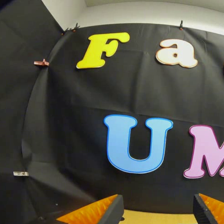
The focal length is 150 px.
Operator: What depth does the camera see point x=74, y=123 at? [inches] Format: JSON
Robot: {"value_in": 30.8}
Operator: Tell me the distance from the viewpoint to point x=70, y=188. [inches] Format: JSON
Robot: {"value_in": 29.8}
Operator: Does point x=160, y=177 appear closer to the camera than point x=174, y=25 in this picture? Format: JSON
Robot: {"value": true}
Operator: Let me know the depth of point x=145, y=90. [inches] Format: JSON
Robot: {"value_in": 28.1}
